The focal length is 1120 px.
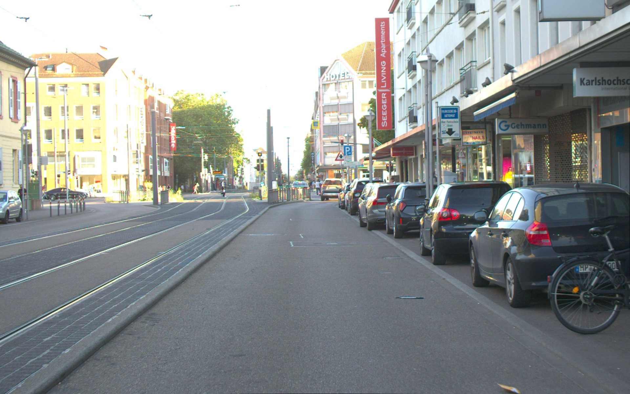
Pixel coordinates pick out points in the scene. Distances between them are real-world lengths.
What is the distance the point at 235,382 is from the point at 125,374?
98 cm

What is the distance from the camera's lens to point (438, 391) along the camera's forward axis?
834 cm

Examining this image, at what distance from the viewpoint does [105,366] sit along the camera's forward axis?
9.31 m

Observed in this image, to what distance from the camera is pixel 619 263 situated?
10.9 m

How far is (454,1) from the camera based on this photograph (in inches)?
1940

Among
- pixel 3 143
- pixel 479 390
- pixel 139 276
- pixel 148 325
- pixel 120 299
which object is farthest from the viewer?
pixel 3 143

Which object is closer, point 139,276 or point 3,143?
point 139,276

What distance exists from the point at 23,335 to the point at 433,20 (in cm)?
4873

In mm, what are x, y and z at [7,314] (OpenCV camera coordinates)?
(-3454, 1364, 12725)

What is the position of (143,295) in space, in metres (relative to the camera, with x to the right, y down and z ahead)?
(-2.22, 1.33, 14.73)

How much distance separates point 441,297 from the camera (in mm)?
15053

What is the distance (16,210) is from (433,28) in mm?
23264

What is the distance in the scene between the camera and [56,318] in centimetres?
1249

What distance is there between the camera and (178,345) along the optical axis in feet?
34.7

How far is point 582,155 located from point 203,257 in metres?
9.57

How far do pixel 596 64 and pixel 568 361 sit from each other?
432 inches

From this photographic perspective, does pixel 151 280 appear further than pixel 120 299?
Yes

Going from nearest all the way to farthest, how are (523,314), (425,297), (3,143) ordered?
(523,314) → (425,297) → (3,143)

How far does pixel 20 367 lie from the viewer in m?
9.00

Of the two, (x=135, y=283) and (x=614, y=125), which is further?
(x=614, y=125)

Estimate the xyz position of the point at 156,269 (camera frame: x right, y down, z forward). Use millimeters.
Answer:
(-2651, 1286, 19052)

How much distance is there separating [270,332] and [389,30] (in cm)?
6571

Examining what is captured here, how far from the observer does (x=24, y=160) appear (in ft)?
217
